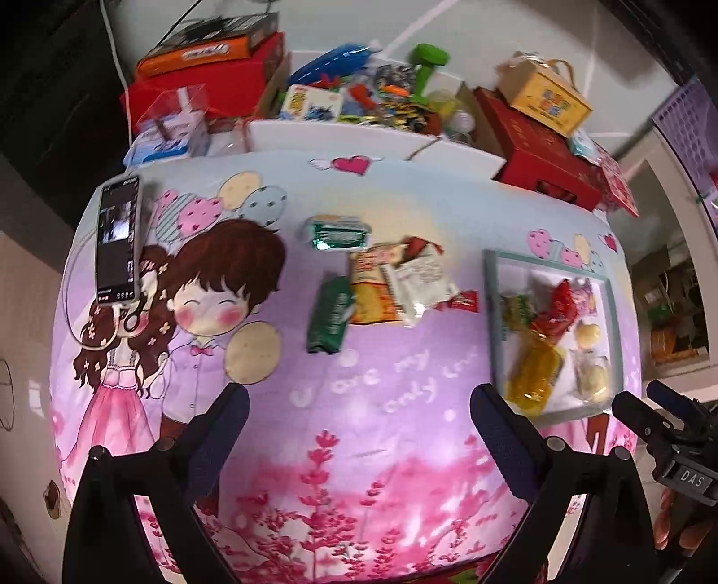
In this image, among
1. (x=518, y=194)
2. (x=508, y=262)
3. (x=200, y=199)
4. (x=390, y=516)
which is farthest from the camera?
(x=518, y=194)

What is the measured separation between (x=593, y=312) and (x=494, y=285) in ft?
0.685

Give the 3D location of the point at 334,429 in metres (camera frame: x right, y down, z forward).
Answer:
(-0.023, 0.120, 0.257)

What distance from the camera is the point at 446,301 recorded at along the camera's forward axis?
0.313 m

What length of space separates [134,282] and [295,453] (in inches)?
10.37

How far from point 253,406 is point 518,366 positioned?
31.6 centimetres

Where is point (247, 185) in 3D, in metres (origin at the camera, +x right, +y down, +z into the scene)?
(-0.143, -0.159, 0.313)

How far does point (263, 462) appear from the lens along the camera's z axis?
0.772ft

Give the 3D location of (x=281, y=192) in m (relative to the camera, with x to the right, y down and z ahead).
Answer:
(-0.096, -0.146, 0.317)

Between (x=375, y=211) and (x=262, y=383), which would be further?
(x=375, y=211)

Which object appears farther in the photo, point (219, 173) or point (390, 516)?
point (219, 173)

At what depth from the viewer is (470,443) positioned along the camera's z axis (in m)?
0.271

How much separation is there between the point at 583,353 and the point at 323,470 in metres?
0.403

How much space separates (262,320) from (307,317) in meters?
0.047

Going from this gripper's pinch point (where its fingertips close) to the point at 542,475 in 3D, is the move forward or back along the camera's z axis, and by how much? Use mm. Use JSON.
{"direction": "back", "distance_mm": 75}

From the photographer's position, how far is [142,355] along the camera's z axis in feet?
0.780

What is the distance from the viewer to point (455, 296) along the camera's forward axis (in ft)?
0.999

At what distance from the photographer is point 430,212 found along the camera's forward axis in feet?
1.138

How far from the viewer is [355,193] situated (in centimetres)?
33.5

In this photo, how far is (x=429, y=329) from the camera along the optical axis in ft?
0.987

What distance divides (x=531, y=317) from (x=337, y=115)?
0.433 m

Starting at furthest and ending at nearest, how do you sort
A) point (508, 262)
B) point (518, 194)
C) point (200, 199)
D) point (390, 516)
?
1. point (518, 194)
2. point (508, 262)
3. point (200, 199)
4. point (390, 516)

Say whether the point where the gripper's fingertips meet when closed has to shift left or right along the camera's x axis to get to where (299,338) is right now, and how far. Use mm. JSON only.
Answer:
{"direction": "left", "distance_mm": 59}

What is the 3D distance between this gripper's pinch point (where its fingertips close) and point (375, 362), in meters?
0.154

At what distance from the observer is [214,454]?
0.074 metres

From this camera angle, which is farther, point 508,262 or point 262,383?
point 508,262

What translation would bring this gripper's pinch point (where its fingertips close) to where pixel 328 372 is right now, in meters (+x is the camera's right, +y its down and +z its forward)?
(-0.029, 0.029, 0.141)
